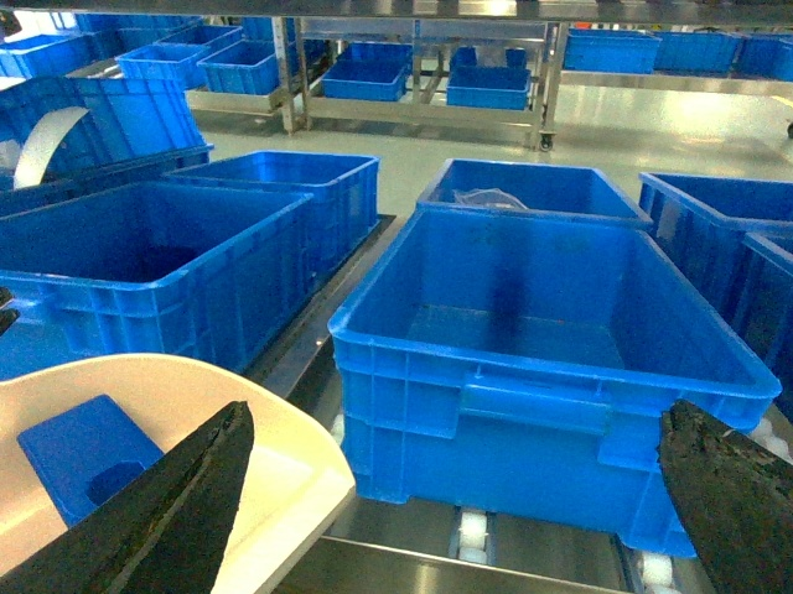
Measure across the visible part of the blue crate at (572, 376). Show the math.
Real size ≈ 30.9 cm
Opposite edges: (330, 331), (763, 413)
Size in pixels = sqrt((763 - 330)^2 + (413 - 331)^2) = 441 px
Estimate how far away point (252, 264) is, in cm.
61.5
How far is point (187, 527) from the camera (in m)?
0.074
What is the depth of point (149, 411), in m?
0.343
